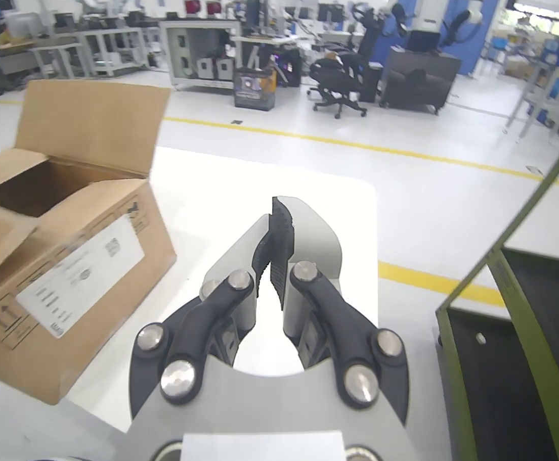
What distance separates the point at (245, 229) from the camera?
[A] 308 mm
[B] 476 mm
B
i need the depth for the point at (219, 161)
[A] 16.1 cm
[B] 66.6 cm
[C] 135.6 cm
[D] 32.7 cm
B
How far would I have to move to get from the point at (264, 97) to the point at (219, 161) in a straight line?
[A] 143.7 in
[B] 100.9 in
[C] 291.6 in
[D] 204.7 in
B
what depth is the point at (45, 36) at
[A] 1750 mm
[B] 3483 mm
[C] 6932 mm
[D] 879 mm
B
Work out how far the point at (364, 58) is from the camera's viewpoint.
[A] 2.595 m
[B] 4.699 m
A
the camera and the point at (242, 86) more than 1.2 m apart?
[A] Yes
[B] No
A
